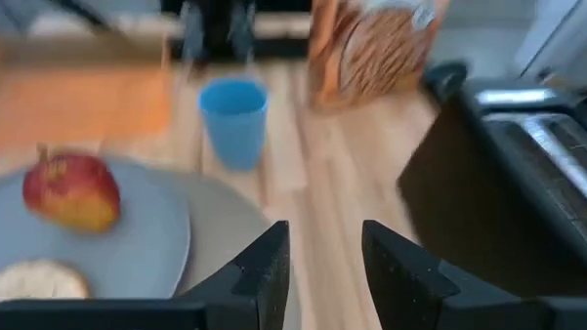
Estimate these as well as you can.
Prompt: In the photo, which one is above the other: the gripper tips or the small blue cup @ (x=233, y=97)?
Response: the small blue cup @ (x=233, y=97)

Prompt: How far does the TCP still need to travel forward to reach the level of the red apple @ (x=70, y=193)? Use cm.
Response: 16.9 centimetres

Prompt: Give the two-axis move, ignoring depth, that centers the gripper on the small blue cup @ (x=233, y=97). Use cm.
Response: 9.1 centimetres to the left; 1.2 centimetres up

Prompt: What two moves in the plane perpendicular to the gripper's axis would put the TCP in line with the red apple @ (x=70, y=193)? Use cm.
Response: 22.1 centimetres to the left; 5.9 centimetres down

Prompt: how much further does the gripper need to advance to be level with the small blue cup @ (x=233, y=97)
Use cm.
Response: 29.9 centimetres

